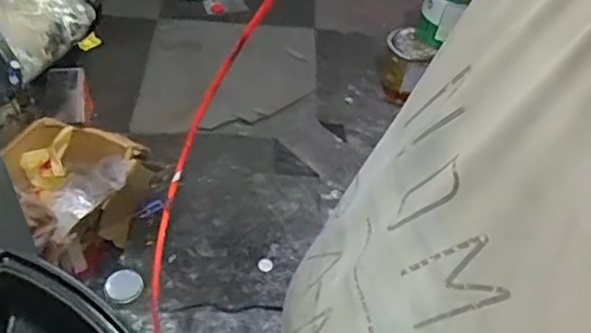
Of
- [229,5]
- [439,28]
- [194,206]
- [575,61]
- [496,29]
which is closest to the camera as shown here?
[575,61]

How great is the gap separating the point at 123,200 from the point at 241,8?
1.315 metres

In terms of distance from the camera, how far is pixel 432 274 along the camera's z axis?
286mm

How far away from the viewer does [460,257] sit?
0.273m

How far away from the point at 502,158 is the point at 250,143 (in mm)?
1700

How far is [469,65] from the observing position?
0.963 feet

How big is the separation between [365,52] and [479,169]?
2127 millimetres

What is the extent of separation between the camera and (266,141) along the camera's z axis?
1933 mm

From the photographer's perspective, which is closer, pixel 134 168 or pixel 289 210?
pixel 134 168

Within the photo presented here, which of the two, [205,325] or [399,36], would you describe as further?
[399,36]

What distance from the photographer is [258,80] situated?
2.079 meters

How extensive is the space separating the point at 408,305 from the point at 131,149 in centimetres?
145.1

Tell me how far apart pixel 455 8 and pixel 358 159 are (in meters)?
0.572

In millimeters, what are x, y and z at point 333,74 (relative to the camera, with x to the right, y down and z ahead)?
(144, -347, 2243)

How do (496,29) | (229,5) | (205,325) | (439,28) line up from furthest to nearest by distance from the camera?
1. (229,5)
2. (439,28)
3. (205,325)
4. (496,29)

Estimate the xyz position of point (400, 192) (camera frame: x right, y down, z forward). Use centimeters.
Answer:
(5.8, 1.4, 32.6)

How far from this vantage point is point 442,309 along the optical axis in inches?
11.21

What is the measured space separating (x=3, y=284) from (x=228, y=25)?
7.354 ft

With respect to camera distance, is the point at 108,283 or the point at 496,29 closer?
the point at 496,29

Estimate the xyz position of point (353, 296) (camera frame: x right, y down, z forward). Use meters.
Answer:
(0.033, 0.073, 0.334)

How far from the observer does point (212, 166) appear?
1858mm

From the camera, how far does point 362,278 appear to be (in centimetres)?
32.6

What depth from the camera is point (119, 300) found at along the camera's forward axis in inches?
60.31
